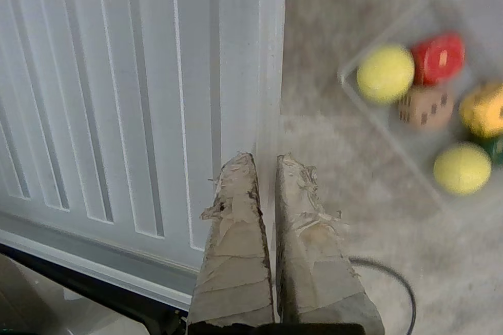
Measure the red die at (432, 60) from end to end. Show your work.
True size: about 5.6 cm
Edge pixels: (415, 67), (464, 50)
Apparent size = sqrt((464 - 415)^2 + (67 - 50)^2) = 52 px
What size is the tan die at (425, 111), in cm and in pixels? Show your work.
True size: about 5.2 cm
Edge pixels: (425, 130), (426, 87)
Apparent size = sqrt((426 - 425)^2 + (130 - 87)^2) = 43 px
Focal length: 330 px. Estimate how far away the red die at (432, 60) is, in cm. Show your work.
Depth = focal length * true size / apparent size = 330 * 5.6 / 52 = 35.5 cm
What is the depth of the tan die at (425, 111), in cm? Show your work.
Depth = focal length * true size / apparent size = 330 * 5.2 / 43 = 39.9 cm
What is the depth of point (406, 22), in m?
0.402
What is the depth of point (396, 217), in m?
0.507
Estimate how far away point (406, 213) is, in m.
0.503
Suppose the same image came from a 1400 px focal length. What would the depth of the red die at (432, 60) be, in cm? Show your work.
Depth = focal length * true size / apparent size = 1400 * 5.6 / 52 = 150.8 cm
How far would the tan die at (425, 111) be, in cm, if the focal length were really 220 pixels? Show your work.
Depth = focal length * true size / apparent size = 220 * 5.2 / 43 = 26.6 cm
